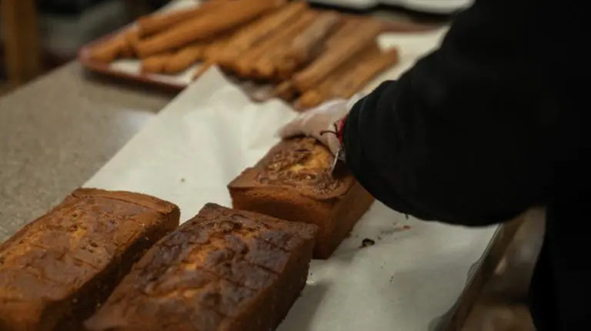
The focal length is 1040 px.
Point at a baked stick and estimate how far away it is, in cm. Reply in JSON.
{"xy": [349, 77], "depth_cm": 141.0}
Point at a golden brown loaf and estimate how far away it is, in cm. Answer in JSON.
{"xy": [303, 192], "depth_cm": 107.7}
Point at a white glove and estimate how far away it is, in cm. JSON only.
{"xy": [321, 122], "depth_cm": 114.0}
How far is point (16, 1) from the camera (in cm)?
171.8
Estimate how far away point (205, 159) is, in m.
1.235
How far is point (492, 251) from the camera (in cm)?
111.3
